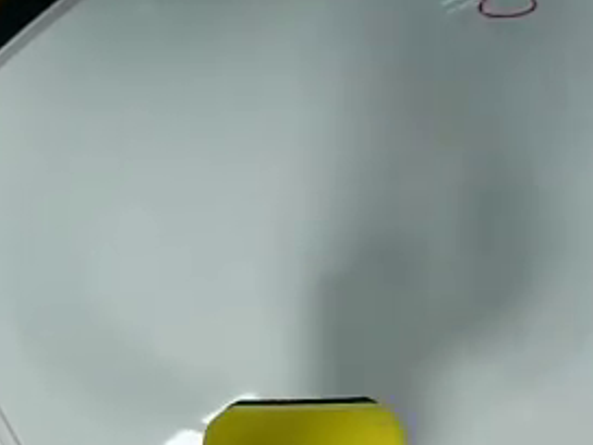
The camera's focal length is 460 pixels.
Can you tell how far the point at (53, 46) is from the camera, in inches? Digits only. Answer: 9.5
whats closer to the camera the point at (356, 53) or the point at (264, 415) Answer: point at (264, 415)
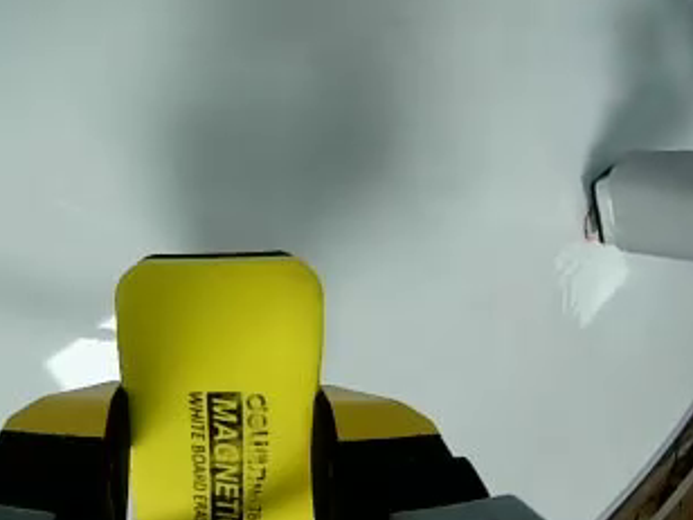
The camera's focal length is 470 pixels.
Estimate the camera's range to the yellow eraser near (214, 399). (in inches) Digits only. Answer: 3.8
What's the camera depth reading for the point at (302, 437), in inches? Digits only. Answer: 4.1
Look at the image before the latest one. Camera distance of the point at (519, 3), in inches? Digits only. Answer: 8.7
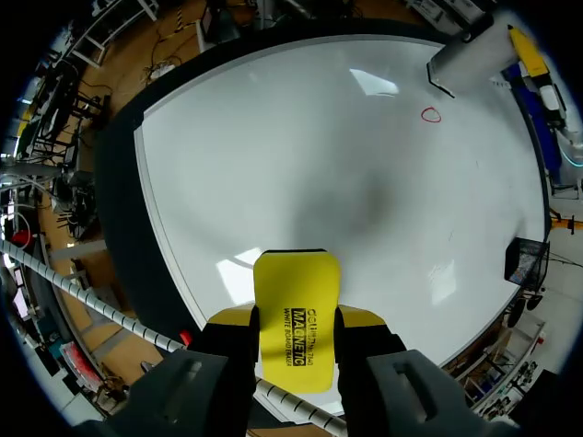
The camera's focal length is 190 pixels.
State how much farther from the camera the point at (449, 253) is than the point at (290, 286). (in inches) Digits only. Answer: 3.6
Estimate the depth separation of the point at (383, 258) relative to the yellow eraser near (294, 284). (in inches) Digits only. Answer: 3.7
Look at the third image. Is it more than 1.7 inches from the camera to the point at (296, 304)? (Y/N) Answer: Y.
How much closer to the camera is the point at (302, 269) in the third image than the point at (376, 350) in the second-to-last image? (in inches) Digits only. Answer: 5.0
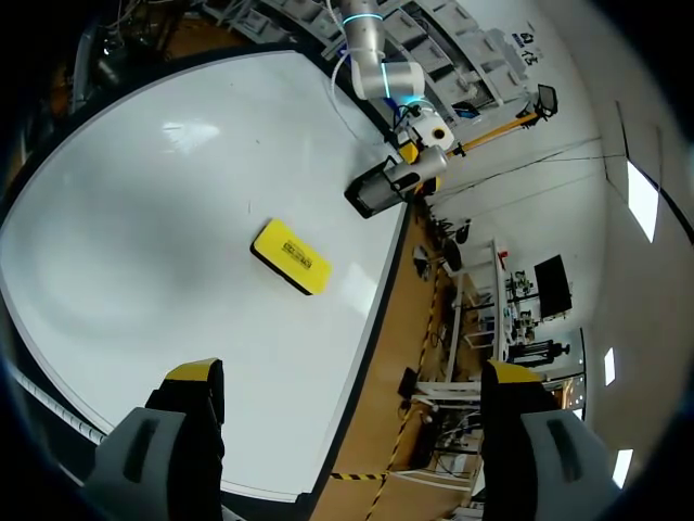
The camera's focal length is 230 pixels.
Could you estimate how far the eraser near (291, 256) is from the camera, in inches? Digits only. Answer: 11.4
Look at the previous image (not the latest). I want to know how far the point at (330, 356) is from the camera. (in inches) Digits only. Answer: 3.5
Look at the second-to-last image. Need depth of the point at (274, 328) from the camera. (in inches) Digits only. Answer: 3.7
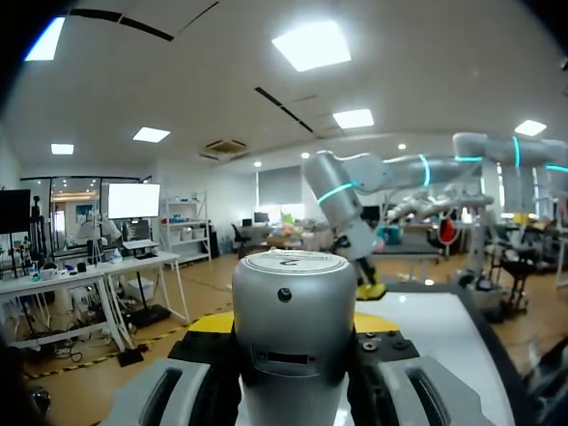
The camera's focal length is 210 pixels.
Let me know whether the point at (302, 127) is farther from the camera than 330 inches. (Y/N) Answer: N.
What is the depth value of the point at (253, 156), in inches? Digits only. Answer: 189.5
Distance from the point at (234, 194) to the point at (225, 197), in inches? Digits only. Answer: 11.8
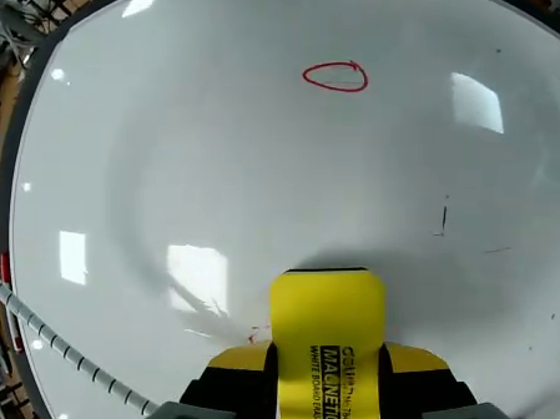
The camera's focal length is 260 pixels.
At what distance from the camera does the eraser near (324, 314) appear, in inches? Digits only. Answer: 3.7
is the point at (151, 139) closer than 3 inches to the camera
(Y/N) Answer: N.
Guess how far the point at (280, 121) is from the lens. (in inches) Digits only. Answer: 5.9
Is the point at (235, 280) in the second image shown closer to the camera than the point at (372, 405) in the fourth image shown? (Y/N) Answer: Y.
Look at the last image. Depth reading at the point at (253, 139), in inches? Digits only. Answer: 5.9
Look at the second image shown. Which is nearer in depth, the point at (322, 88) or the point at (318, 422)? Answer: point at (318, 422)
